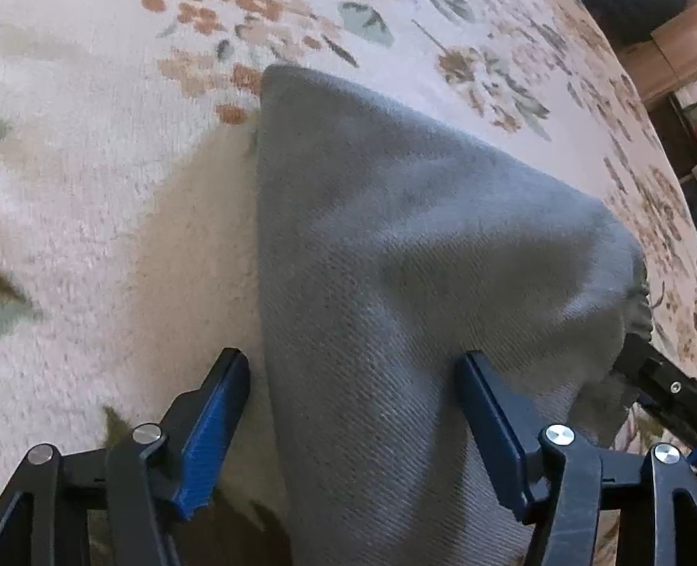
At what distance from the camera does the spot at (582,93) appear? Reply in plain English. Looks like 46.4 centimetres.
is the spot at (425,53) nearer to camera compared to the floral bedspread at (34,88)
Reply YES or NO. NO
Compute the depth difference, the spot at (433,56) minus the spot at (426,350). Reply in plain English. That's about 14.5 centimetres.
How far back from the lens is the spot at (354,201)? Reply in plain English. 11.7 centimetres from the camera.
For this image, is the spot at (673,359) less than 67 centimetres away from the camera? Reply YES or NO. YES
Please tell me the depth of the spot at (538,282) as seen from the camera. Reply in plain English. Roughly 12.8 centimetres.
